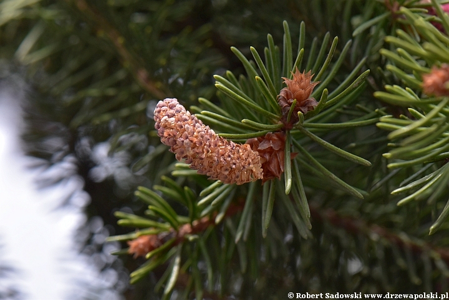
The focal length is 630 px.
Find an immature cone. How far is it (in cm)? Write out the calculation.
Location: (205, 145)
Edges: (154, 112), (256, 179)
Span in the image = √((256 − 154)² + (179 − 112)²) = 122 px
True span ≈ 2.4 cm
Depth = focal length × true span / span in the image = 630 × 2.4 / 122 = 12.4 cm
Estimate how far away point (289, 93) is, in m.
0.13
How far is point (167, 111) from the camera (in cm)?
12.2
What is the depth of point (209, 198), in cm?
14.2
